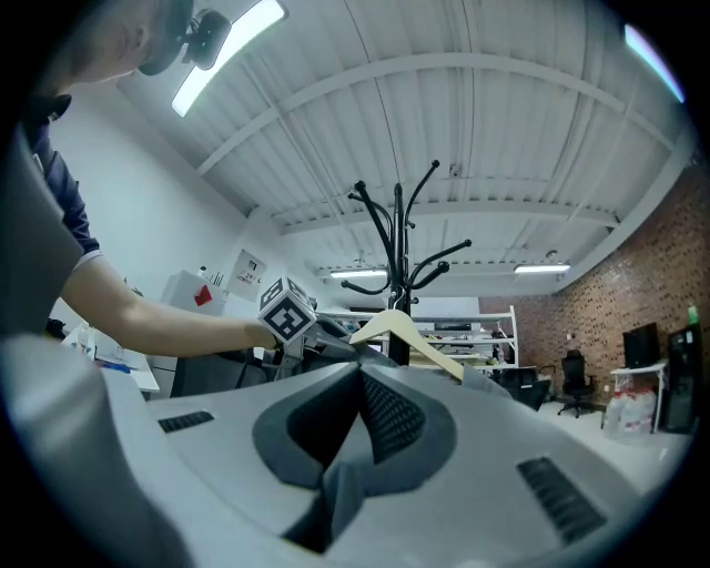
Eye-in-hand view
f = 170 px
closer one (the spot at pixel (286, 170), the spot at pixel (442, 342)): The spot at pixel (286, 170).
the spot at pixel (444, 202) camera distance: 1.72 meters.
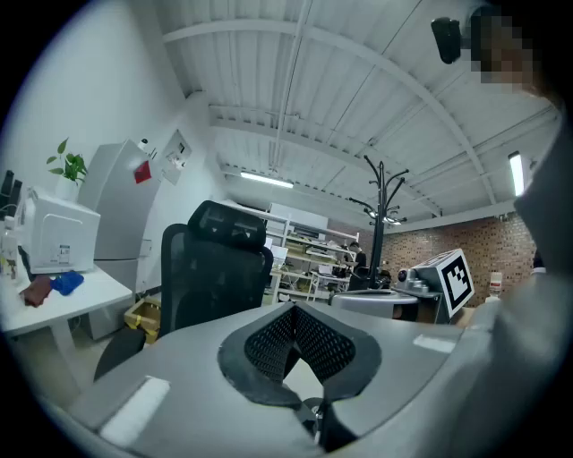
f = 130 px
closer one (the spot at pixel (166, 262), the spot at pixel (214, 174)): The spot at pixel (166, 262).
the spot at pixel (278, 195) camera distance: 3.71 meters.
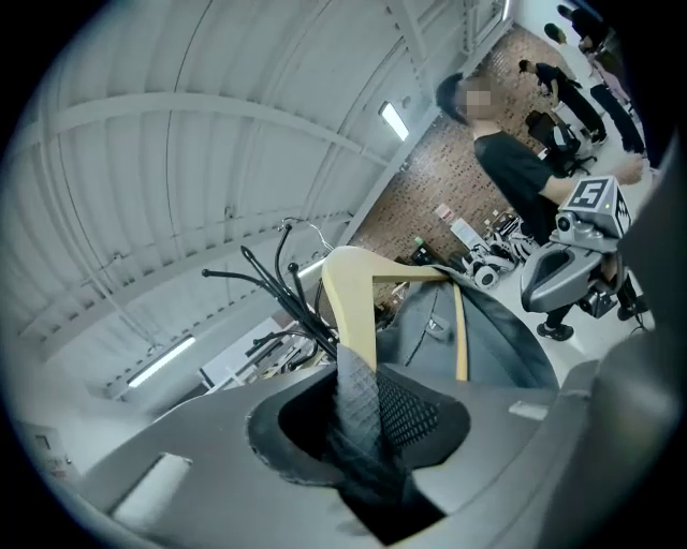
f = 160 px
closer one (the spot at pixel (469, 164), the spot at pixel (386, 195)): The spot at pixel (469, 164).
the spot at pixel (203, 312) camera distance: 2.03 meters.
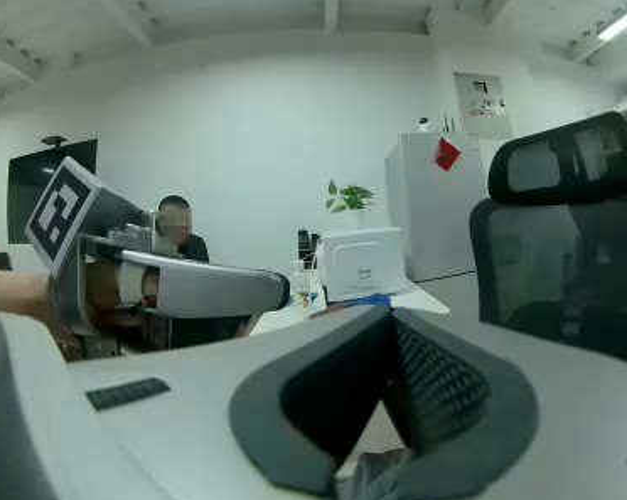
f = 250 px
closer one (the spot at pixel (555, 110), the spot at pixel (516, 202)): The spot at pixel (516, 202).
the spot at pixel (361, 147) camera distance: 1.75 meters.
